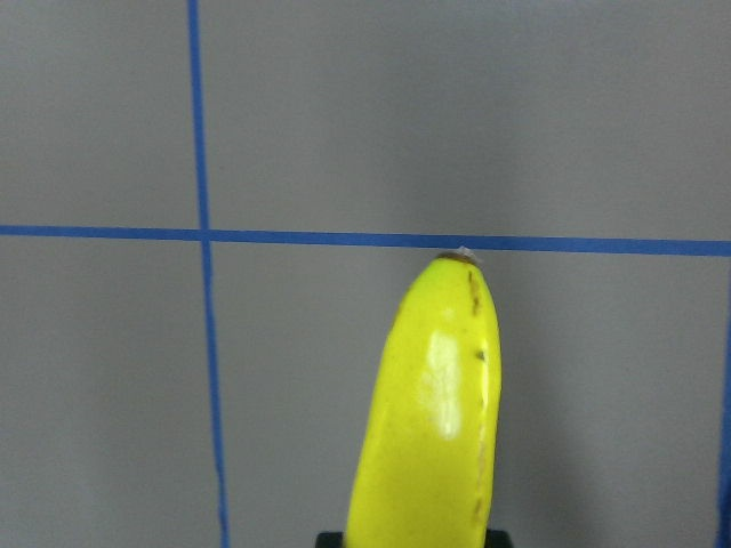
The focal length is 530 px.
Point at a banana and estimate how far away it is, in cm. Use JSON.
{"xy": [423, 488], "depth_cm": 14.8}
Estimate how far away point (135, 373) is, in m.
0.51
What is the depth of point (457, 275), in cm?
16.6
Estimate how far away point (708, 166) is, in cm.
33.9
